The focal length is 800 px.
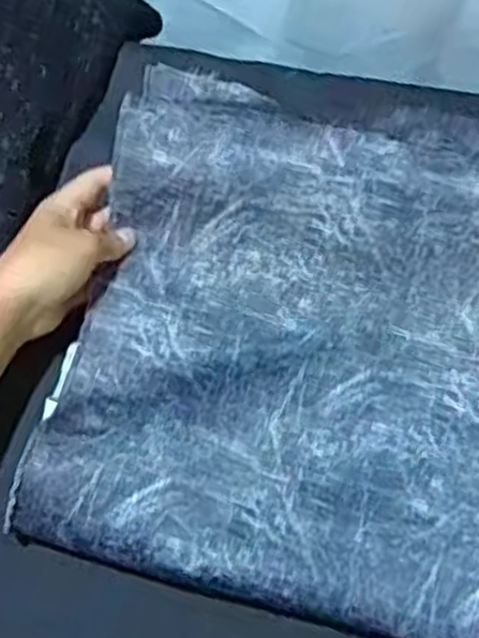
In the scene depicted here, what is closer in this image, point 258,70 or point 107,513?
point 107,513

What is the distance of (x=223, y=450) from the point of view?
465 mm

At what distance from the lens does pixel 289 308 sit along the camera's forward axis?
51.9 cm

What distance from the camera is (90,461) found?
0.446 meters

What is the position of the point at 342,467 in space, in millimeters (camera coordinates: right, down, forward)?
(60, 88, 478)

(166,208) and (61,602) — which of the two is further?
(166,208)

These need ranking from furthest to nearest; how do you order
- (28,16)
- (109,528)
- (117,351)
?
(28,16)
(117,351)
(109,528)

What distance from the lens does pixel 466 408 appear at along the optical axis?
1.602ft

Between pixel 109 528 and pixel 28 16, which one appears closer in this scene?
pixel 109 528

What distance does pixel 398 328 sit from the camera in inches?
20.09

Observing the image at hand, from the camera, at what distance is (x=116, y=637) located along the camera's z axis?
1.554 ft

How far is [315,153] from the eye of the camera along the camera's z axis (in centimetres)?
51.2

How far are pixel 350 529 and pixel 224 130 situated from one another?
25.8cm

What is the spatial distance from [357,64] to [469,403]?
46.0 cm

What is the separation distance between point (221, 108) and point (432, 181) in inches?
5.49

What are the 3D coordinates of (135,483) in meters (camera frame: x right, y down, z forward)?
(-0.059, 0.093, 0.448)

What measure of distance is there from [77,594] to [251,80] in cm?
37.6

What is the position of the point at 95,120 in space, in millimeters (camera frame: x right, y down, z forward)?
(-104, -143, 580)

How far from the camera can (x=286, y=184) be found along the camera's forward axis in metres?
0.515

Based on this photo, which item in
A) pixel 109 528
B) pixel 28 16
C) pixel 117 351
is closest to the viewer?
pixel 109 528

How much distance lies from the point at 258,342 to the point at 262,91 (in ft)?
0.638

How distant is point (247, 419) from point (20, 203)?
0.676 ft

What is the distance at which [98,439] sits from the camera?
1.484 ft
